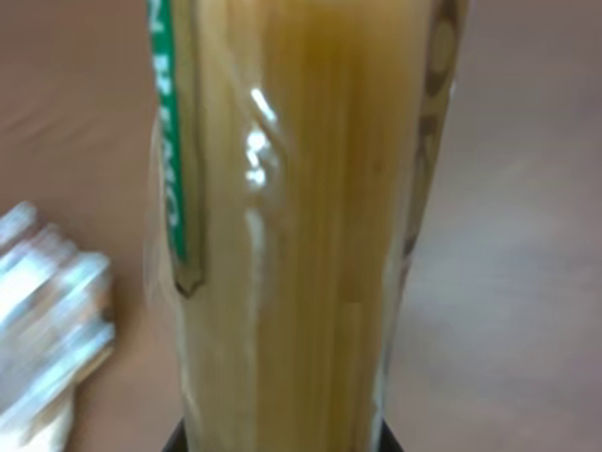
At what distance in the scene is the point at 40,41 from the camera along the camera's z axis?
0.441m

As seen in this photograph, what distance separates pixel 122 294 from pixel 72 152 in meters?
0.135

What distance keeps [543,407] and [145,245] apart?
29.7 cm

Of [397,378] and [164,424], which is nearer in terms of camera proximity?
[397,378]

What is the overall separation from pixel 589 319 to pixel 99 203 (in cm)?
36.4

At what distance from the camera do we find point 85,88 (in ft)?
1.373

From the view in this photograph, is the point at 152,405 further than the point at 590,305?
Yes

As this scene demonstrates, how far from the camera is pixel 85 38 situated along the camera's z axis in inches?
16.98

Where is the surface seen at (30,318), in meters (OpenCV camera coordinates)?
(-0.198, 0.068, 0.344)

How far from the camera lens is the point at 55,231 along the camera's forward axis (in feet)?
1.289

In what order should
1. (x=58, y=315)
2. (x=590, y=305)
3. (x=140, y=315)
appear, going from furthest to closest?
(x=140, y=315) > (x=58, y=315) > (x=590, y=305)

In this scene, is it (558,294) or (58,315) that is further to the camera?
(58,315)

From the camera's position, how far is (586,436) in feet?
0.959

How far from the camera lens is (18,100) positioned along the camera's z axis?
43.1 centimetres

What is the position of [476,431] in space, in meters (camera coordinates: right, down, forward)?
(0.109, 0.129, 0.303)

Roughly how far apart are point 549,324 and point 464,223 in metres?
0.083

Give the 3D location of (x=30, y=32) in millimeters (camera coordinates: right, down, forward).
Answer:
(-255, -183, 446)

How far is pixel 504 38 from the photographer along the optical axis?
357mm

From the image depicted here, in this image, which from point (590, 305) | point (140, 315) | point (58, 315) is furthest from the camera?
point (140, 315)

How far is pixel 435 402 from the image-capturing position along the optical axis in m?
0.312

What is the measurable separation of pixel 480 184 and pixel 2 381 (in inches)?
15.18

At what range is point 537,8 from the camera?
35.7cm

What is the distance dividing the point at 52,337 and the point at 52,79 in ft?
0.775
